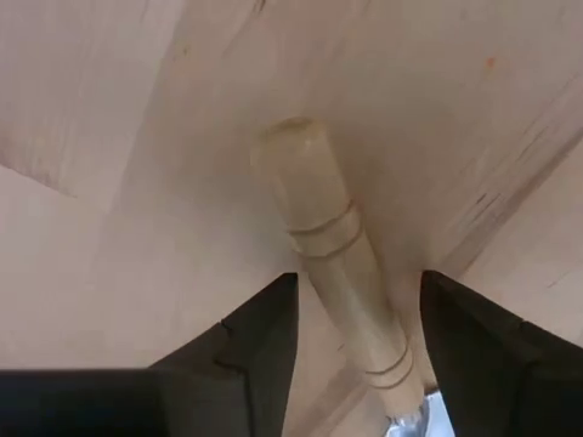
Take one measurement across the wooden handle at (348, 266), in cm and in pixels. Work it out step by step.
Actual size ≈ 1.7 cm
Edge pixels: (311, 281), (375, 256)
Size in the image = √((375 − 311)² + (281 − 256)²) = 69 px
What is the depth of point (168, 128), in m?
0.09
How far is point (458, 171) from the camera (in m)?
0.10
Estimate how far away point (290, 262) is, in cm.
10.9
